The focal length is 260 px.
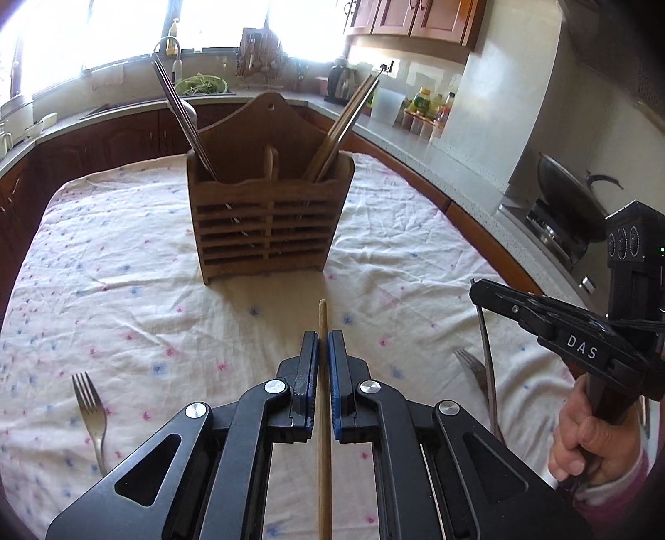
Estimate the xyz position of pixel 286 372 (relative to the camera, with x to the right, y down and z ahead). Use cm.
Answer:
(-1.3, 3.7, 9.1)

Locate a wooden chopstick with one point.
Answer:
[324, 416]

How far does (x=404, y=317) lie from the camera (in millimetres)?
281

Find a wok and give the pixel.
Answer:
[570, 195]

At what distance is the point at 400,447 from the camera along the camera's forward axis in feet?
0.168

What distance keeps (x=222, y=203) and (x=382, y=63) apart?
171.6cm

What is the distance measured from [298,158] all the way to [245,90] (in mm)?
1269

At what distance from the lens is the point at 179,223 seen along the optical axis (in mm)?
313

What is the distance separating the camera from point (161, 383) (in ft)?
0.559

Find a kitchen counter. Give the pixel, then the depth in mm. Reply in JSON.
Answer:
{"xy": [437, 154], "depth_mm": 752}

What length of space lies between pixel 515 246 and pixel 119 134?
144.7 cm

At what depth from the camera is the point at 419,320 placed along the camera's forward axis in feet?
0.924

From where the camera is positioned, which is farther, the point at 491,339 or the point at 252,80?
the point at 252,80

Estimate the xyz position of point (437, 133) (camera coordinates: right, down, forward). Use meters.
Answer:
(0.476, -0.560, 0.846)

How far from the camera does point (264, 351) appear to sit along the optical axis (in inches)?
8.57

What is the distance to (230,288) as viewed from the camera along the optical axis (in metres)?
0.258

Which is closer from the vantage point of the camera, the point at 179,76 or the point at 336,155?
the point at 336,155

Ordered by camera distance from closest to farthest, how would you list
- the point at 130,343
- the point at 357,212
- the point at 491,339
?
the point at 130,343 < the point at 491,339 < the point at 357,212

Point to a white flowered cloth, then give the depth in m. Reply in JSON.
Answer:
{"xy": [125, 270], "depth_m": 0.238}

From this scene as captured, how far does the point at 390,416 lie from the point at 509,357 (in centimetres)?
31.4

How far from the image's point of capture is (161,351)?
0.191 meters

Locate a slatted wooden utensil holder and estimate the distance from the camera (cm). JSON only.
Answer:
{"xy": [266, 216], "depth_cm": 22.6}
